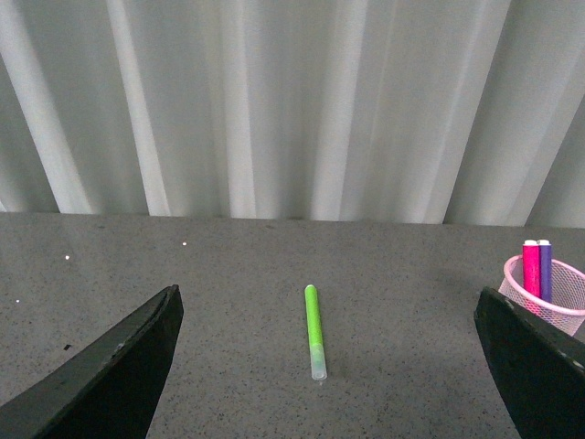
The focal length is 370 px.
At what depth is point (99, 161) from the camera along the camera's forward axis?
2.048 feet

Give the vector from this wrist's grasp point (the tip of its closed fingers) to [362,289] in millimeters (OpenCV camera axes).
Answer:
(88, 68, 403)

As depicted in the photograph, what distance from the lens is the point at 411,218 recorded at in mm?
671

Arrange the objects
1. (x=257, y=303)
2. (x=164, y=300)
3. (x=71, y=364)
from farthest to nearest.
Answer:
1. (x=257, y=303)
2. (x=164, y=300)
3. (x=71, y=364)

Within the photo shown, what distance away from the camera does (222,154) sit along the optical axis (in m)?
0.63

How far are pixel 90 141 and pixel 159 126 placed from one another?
138mm

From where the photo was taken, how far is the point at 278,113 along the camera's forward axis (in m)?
0.57

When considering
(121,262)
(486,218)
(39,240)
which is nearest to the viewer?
(121,262)

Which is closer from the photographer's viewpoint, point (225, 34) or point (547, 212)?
point (225, 34)

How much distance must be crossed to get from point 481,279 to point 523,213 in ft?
0.73

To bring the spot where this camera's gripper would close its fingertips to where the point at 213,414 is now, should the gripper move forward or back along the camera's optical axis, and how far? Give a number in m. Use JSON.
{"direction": "forward", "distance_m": 0.242}

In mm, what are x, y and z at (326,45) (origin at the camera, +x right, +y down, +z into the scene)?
(49, -256, 518)

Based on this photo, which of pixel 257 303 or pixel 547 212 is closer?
pixel 257 303

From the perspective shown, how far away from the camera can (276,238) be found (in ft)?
2.00

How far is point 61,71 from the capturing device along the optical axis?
0.53m

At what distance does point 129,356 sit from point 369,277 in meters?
0.48

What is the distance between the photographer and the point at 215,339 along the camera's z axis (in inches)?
16.55

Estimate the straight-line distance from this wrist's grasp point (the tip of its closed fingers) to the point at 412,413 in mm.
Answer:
319

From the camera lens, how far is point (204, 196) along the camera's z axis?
2.238 feet

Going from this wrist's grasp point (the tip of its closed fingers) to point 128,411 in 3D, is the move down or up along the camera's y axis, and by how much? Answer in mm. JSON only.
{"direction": "down", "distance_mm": 17}

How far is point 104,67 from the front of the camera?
0.55 meters

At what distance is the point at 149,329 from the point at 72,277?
507 mm

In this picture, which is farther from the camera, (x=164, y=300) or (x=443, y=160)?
(x=443, y=160)

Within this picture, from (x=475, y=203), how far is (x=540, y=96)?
0.21 metres

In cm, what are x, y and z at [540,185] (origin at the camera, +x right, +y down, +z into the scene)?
(43.8, -7.0, 63.7)

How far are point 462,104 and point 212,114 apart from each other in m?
0.39

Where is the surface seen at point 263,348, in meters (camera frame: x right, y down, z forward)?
(-0.032, 0.140, 0.412)
